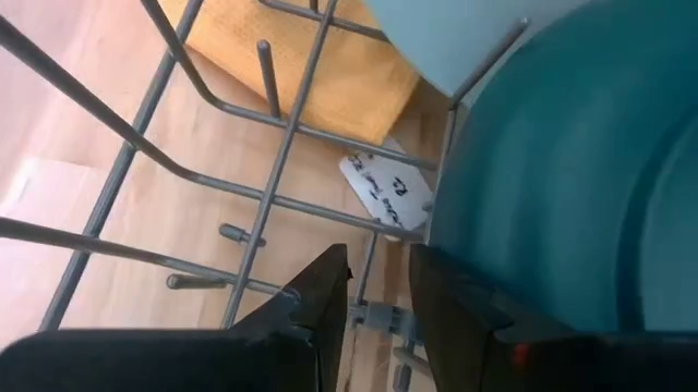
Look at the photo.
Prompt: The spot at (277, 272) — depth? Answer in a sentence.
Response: The range from the camera to the spot at (277, 272) is 15.0 centimetres.

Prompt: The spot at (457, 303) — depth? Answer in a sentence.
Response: The range from the camera to the spot at (457, 303) is 7.3 centimetres.

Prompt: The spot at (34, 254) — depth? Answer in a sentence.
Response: The range from the camera to the spot at (34, 254) is 13.2 centimetres.

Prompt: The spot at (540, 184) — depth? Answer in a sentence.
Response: The range from the camera to the spot at (540, 184) is 8.0 centimetres.

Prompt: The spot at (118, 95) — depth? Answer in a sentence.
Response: The range from the camera to the spot at (118, 95) is 15.4 centimetres.

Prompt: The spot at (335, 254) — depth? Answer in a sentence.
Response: The range from the camera to the spot at (335, 254) is 9.4 centimetres.

